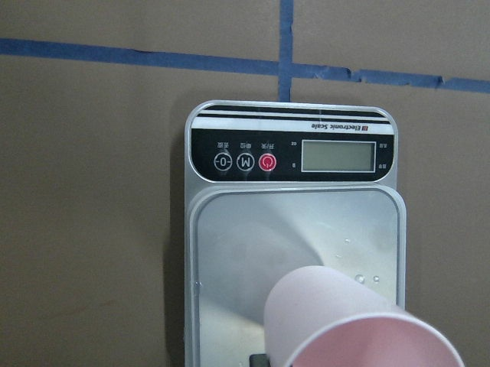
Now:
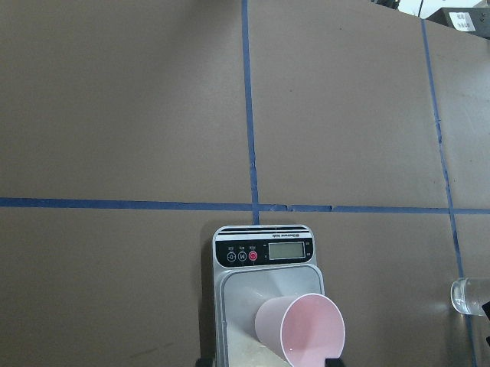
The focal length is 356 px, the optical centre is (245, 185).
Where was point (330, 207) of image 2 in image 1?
[438, 79]
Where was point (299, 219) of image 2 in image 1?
[373, 97]
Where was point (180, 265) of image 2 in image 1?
[128, 171]
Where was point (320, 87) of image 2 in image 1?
out of view
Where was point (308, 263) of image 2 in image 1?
[379, 184]
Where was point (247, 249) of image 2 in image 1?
[257, 149]
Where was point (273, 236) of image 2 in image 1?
[314, 127]
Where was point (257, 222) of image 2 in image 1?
[287, 97]
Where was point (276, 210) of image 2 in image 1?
[328, 78]
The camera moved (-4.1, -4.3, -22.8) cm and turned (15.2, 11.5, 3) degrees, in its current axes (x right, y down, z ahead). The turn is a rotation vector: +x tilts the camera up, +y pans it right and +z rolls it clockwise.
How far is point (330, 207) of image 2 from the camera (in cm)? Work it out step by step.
In image 1: (438, 79)
Lens distortion: small
Corrected for the turn = (438, 79) rotated by (-15.2, -11.5, -3) degrees = (345, 174)
Disparity in y = 174 - 207 = -33 px
Pixels from centre = 174 - 185 = -11 px
Depth = (focal length * move down - pixels from centre * move ahead) / disparity = (356 * (-4.3) - (-11) * (-22.8)) / (-33) = (-1530.8 - 250.8) / (-33) = -1781.6 / (-33) = 54.0 cm
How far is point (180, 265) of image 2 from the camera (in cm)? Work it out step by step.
In image 1: (128, 171)
Lens distortion: small
Corrected for the turn = (128, 171) rotated by (-15.2, -11.5, -3) degrees = (39, 280)
Disparity in x = 39 - 180 = -141 px
Pixels from centre = 39 - 245 = -206 px
Depth = (focal length * move right - pixels from centre * move ahead) / disparity = (356 * (-4.1) - (-206) * (-22.8)) / (-141) = (-1459.6 - 4696.8) / (-141) = -6156.4 / (-141) = 43.7 cm
